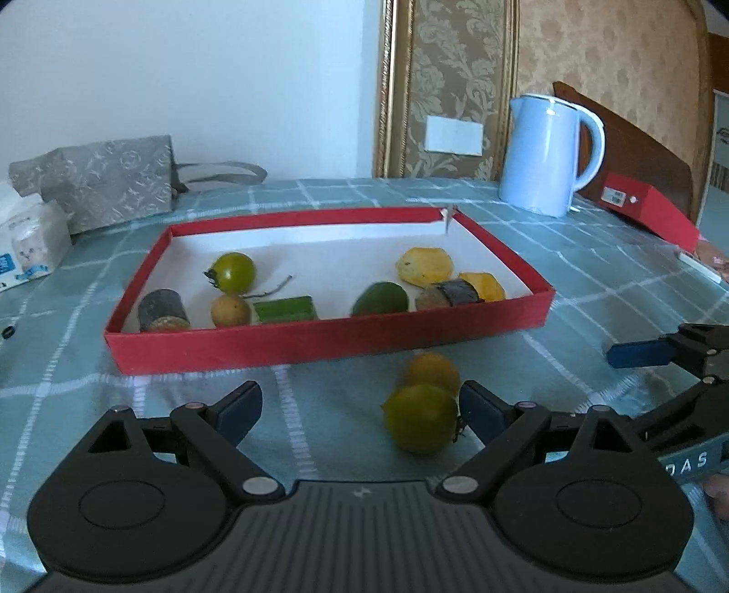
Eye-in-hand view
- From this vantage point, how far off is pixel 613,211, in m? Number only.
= 0.712
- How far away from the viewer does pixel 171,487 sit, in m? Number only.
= 0.054
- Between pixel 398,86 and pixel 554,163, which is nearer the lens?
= pixel 554,163
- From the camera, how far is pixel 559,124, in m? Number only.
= 0.501
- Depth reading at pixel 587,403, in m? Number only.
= 0.179
